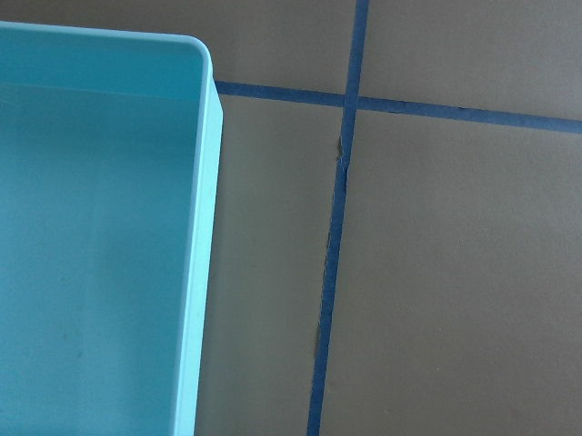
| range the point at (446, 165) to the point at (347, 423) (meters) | 0.223 |
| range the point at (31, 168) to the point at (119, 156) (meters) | 0.071 |
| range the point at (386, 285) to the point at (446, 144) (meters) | 0.123 |
